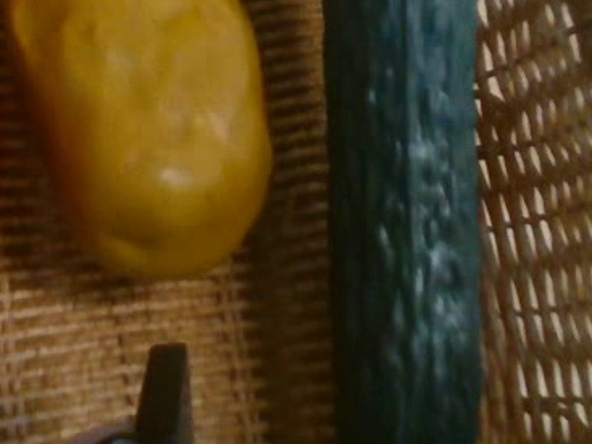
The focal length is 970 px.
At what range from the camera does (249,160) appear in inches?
8.88

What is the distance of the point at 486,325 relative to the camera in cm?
27.4

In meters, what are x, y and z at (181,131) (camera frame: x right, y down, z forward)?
(-0.025, -0.020, 0.215)

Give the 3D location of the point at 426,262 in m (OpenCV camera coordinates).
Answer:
(0.030, 0.009, 0.225)

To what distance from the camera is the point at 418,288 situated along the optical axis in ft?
0.736

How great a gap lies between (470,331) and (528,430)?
51mm

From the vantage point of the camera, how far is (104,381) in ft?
0.820

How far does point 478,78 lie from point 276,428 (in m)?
0.112

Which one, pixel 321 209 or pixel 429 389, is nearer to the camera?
pixel 429 389

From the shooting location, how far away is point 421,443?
0.734ft

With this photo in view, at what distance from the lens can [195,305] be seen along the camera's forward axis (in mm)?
261

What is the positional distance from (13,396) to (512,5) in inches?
6.50

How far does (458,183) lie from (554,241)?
4.5 cm

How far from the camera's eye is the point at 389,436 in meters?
0.224

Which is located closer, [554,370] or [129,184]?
[129,184]

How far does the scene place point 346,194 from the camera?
0.231 m

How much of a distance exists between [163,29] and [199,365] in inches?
3.54

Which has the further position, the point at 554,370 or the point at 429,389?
the point at 554,370

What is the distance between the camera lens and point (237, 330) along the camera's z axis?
26.2 centimetres

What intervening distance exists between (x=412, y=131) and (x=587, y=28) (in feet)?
0.184

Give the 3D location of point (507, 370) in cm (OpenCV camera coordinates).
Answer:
(5.7, 4.0, 27.1)
